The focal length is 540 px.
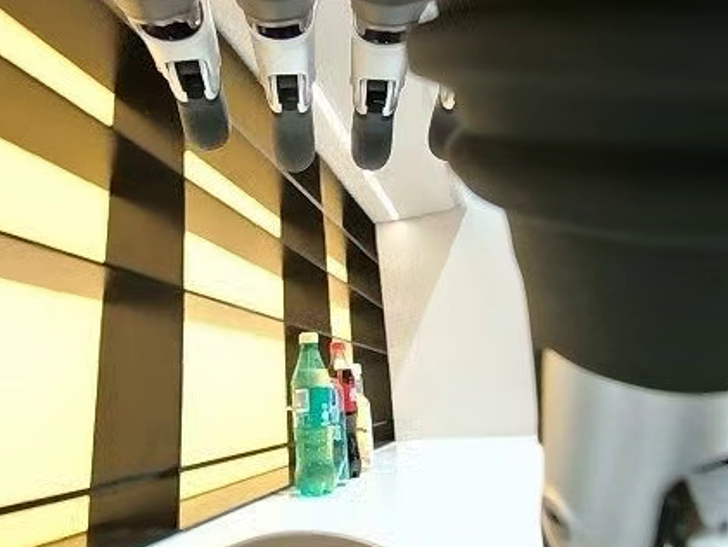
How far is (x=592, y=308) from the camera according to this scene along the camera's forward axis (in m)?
0.069

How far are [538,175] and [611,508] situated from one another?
0.145 feet

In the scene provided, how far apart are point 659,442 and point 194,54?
0.135 meters

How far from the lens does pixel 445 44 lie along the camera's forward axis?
0.069 metres

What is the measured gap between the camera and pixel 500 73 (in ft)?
0.213

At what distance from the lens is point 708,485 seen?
0.229 ft

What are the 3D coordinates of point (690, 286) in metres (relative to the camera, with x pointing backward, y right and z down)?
(-0.064, 0.036, 0.001)

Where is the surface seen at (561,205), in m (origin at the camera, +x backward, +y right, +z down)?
(-0.066, 0.023, -0.008)

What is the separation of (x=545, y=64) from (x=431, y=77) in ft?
0.054

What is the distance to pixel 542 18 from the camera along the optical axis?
0.198 ft

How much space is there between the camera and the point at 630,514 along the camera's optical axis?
7.3cm

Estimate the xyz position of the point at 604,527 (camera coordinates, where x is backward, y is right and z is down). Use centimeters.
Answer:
(-7.6, 3.1, 3.3)

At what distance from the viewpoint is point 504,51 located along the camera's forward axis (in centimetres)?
6.4

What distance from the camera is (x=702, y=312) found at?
65 mm

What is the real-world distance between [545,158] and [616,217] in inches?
0.41

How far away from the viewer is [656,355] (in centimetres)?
6.8

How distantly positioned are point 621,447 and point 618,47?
4.8 centimetres
